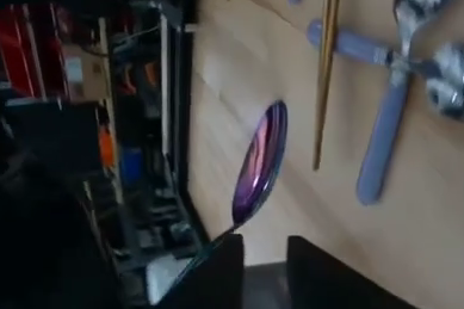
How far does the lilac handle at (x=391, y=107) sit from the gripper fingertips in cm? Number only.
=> 15.9
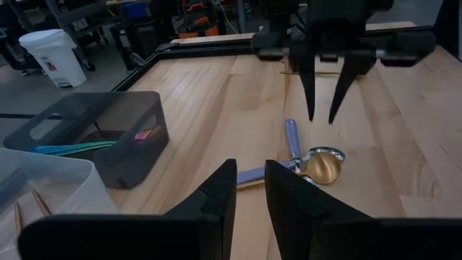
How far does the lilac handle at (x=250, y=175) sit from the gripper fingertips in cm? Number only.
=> 20.7
